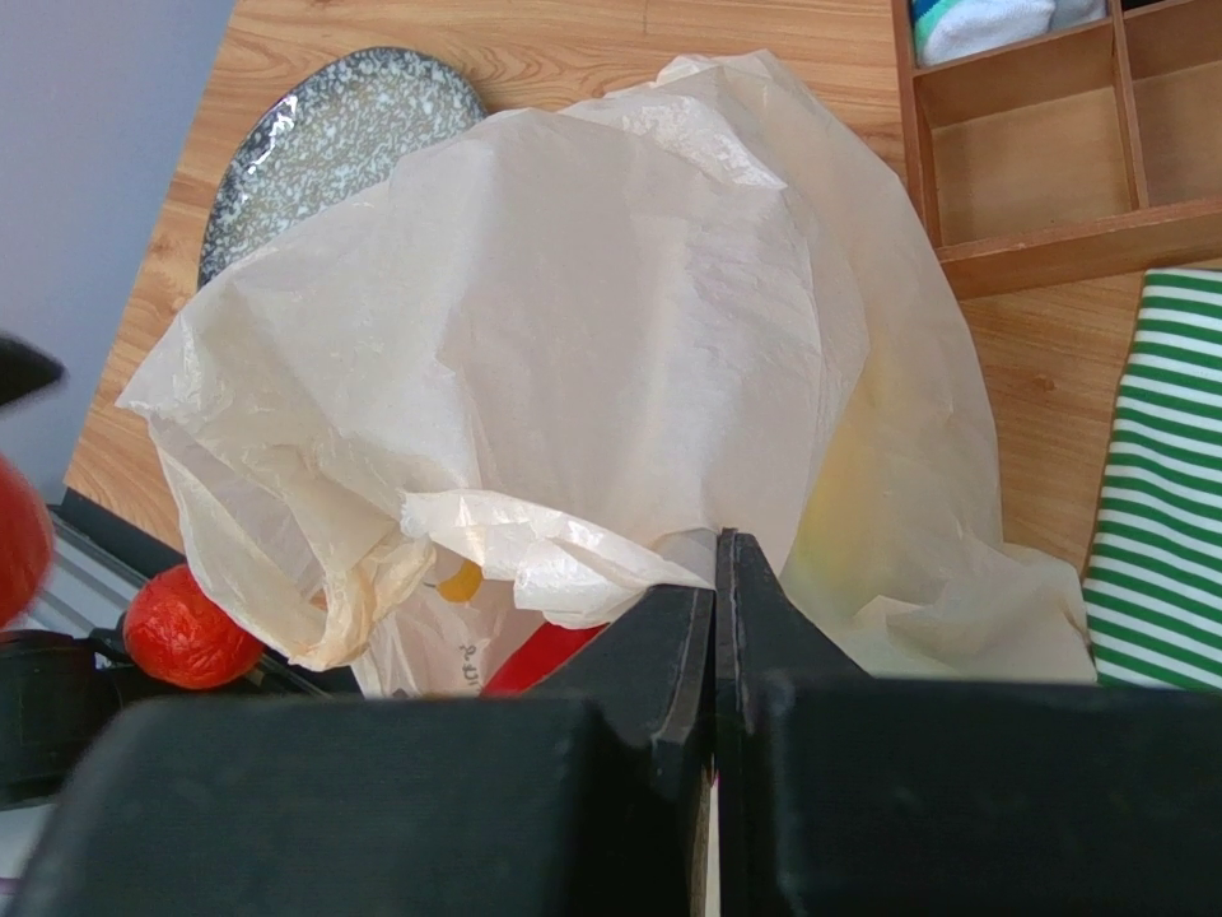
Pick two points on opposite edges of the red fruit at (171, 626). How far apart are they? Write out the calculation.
Actual size ≈ 7.5 cm
Edge pixels: (139, 592), (226, 683)
Size in the image = √((226 - 139)² + (683 - 592)²) = 126 px
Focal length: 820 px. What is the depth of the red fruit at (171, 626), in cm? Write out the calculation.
Depth = focal length · actual size / size in the image = 820 · 7.5 / 126 = 48.8 cm
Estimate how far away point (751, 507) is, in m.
0.154
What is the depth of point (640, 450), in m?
0.156
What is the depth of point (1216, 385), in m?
0.327
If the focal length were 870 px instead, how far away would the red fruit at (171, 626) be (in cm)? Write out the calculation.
Depth = focal length · actual size / size in the image = 870 · 7.5 / 126 = 51.8 cm
